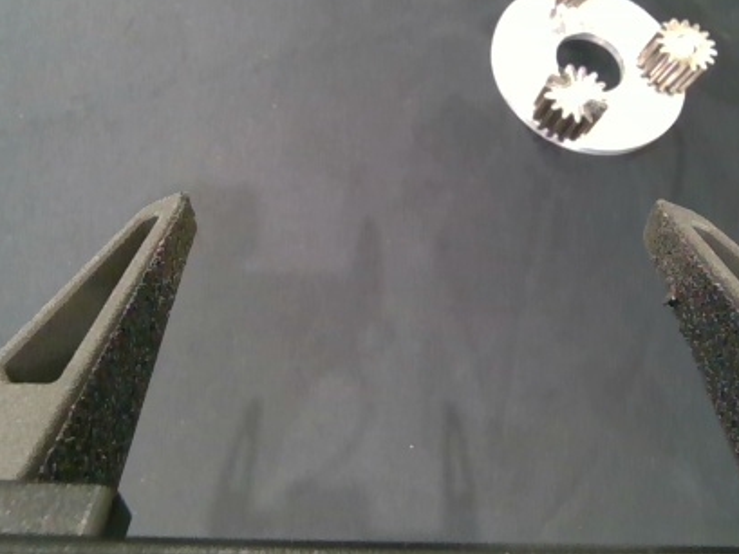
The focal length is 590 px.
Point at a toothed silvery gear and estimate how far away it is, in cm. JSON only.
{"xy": [674, 58], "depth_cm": 22.7}
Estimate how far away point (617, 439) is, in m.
0.321
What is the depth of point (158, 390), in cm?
30.3
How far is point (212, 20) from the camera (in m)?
0.392
